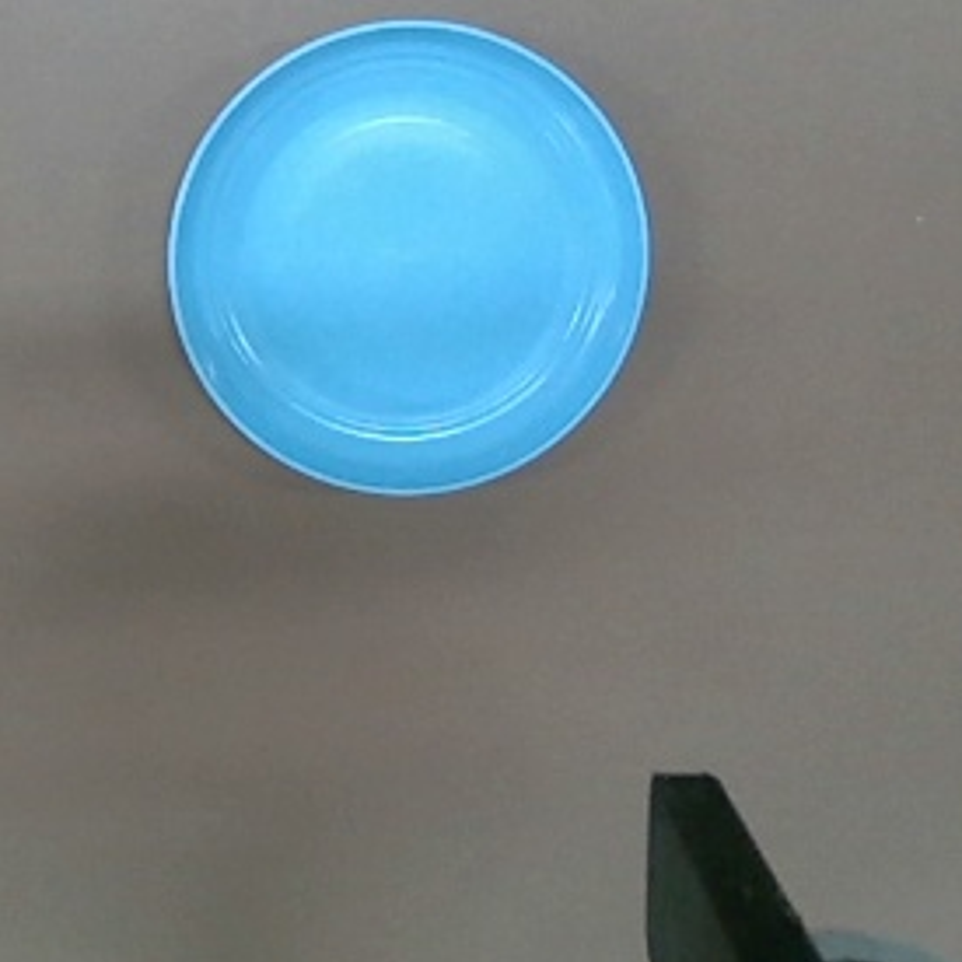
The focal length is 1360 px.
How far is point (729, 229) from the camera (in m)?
0.586
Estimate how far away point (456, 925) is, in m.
0.641
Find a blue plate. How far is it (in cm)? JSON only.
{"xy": [411, 215], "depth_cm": 57.1}
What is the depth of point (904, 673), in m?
0.631
